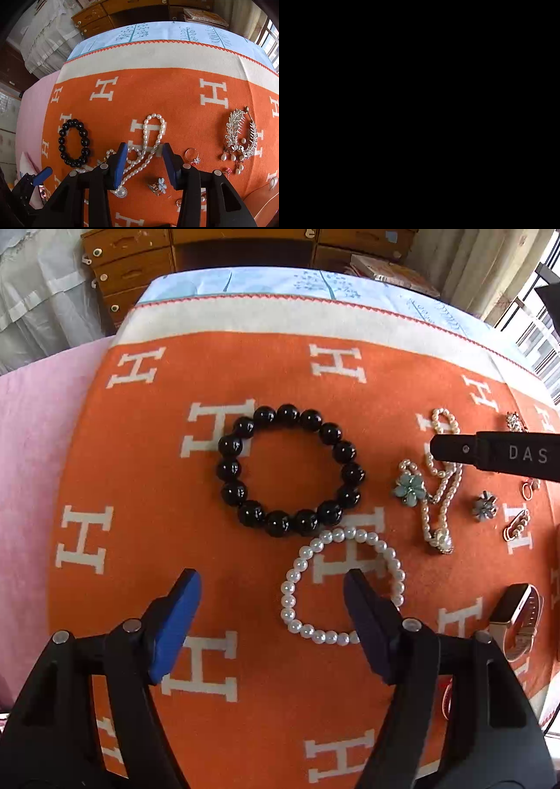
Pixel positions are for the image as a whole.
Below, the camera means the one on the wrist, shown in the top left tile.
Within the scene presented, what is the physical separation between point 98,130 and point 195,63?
18.7cm

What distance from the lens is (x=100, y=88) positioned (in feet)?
0.55

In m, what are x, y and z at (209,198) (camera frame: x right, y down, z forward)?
(0.043, 0.052, 0.046)

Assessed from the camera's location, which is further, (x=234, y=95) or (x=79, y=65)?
(x=79, y=65)

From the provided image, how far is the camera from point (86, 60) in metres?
0.21

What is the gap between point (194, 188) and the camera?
51 millimetres

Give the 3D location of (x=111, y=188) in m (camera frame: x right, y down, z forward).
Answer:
(-0.024, 0.049, 0.062)

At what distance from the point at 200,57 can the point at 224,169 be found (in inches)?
6.95

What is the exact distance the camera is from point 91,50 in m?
0.21

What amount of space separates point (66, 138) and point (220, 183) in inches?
9.30

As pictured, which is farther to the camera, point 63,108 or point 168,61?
point 63,108

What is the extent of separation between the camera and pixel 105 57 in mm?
189

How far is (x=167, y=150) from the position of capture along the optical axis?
0.10m

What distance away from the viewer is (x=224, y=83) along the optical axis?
0.405 feet

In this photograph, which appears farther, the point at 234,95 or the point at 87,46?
the point at 87,46

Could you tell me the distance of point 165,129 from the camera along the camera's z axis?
131 mm

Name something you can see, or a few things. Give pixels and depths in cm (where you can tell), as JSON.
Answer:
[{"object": "blue flower clip", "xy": [160, 187], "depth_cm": 11.3}, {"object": "black bracelet", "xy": [74, 142]}, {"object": "crystal hair comb", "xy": [232, 130], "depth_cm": 9.9}, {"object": "ring", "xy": [192, 156]}]

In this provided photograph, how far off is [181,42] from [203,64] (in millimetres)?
67
